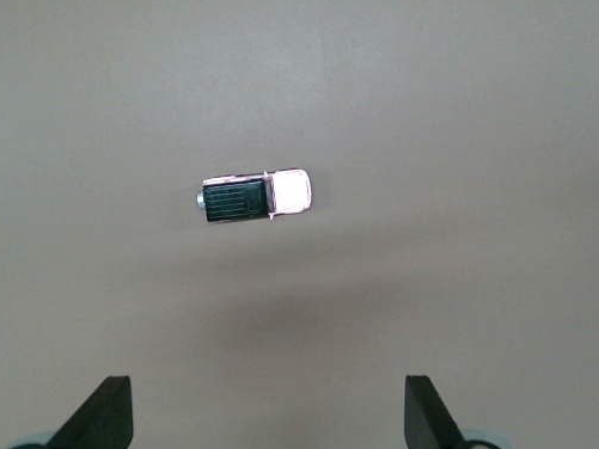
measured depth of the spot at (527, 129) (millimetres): 561
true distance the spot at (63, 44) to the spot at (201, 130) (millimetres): 189
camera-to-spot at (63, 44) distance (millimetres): 537
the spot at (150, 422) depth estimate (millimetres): 624
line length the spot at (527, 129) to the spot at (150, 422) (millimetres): 615
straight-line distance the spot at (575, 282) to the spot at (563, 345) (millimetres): 87
